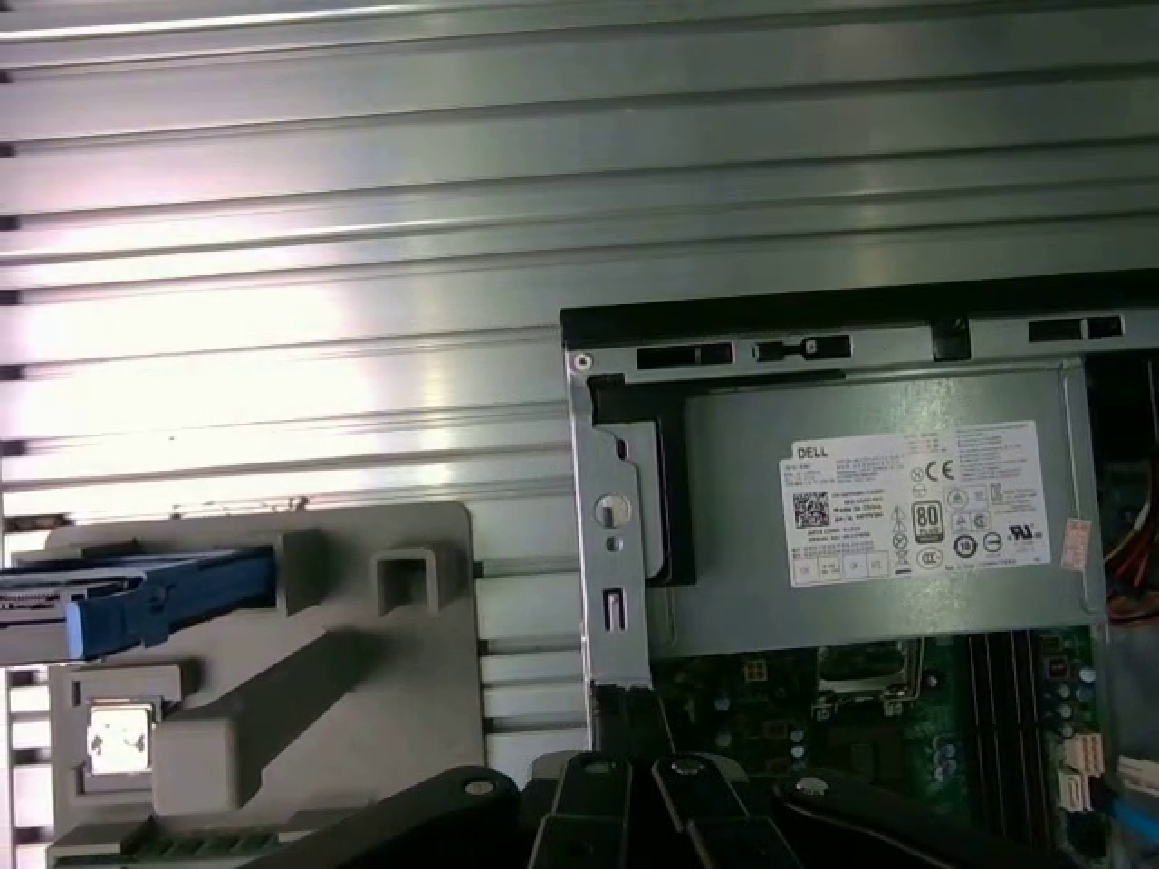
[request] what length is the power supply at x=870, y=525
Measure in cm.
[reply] 11.9 cm
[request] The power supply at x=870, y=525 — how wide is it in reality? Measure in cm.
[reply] 7.9 cm
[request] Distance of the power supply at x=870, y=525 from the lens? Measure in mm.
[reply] 209 mm
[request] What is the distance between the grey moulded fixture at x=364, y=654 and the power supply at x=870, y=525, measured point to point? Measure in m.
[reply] 0.260 m
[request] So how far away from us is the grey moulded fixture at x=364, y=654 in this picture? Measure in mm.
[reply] 361 mm
